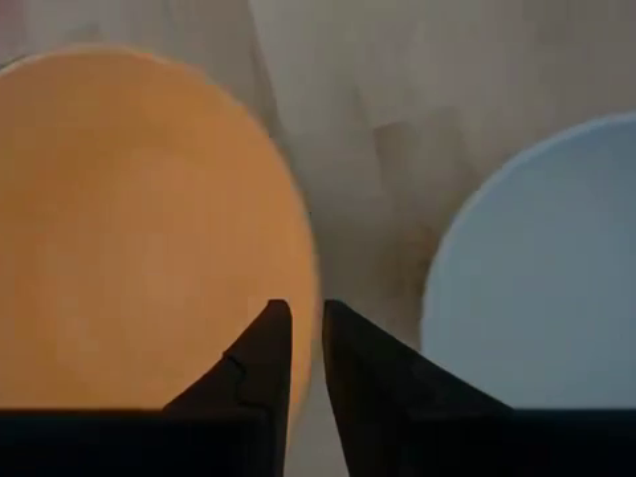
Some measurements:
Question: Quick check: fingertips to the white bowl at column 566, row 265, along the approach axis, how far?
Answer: around 7.8 cm

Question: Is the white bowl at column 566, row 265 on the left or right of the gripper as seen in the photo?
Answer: right

